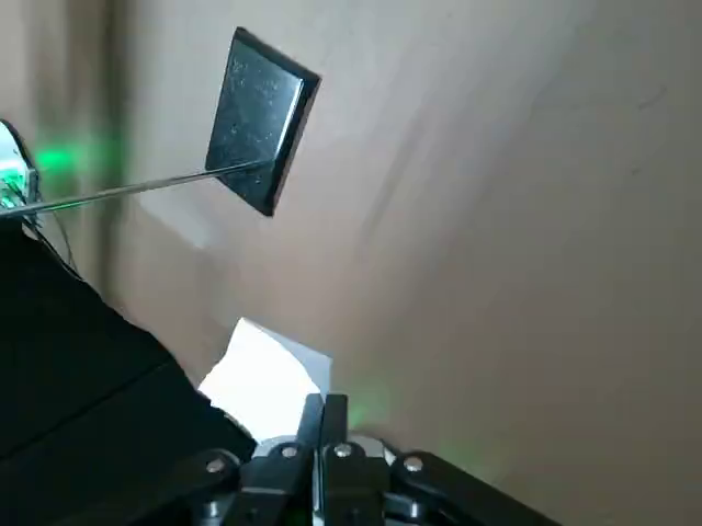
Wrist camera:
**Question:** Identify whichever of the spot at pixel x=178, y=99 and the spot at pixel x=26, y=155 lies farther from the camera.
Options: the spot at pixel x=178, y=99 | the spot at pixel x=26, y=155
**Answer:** the spot at pixel x=26, y=155

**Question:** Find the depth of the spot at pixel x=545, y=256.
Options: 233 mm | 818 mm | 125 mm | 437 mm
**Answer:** 437 mm

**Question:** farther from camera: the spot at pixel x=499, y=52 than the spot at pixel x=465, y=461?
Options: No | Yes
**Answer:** No

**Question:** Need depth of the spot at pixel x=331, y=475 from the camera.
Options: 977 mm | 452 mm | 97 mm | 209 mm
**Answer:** 97 mm

